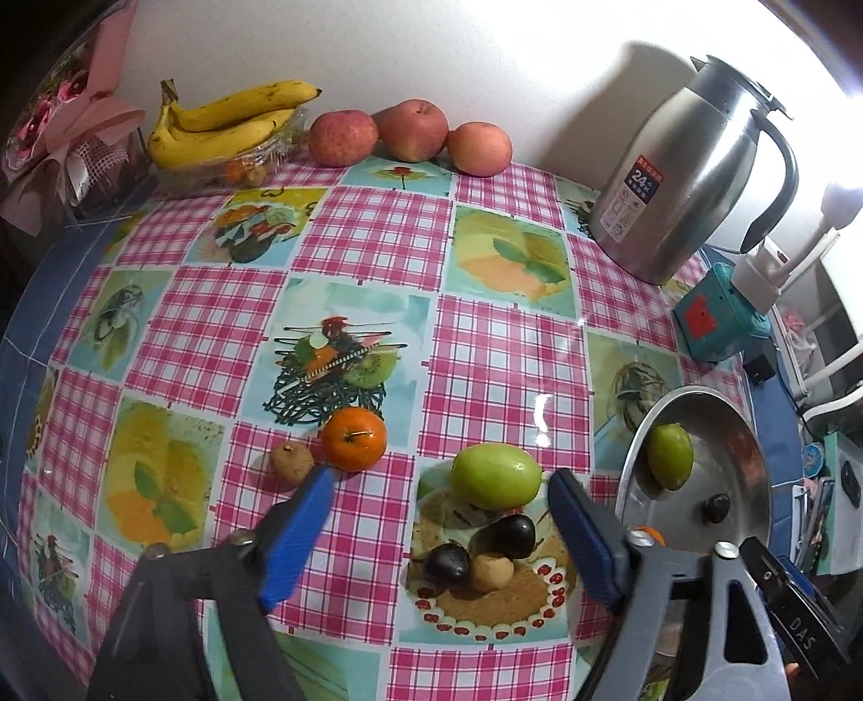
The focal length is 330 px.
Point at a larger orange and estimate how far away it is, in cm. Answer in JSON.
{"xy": [355, 432], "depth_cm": 17.2}
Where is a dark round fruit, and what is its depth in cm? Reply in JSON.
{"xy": [447, 563], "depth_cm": 16.1}
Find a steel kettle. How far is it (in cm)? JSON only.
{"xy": [684, 169], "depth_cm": 18.8}
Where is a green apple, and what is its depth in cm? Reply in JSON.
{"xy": [492, 475], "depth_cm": 16.8}
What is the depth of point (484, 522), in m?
0.191
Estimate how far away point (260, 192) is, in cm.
27.7
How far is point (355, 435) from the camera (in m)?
0.172
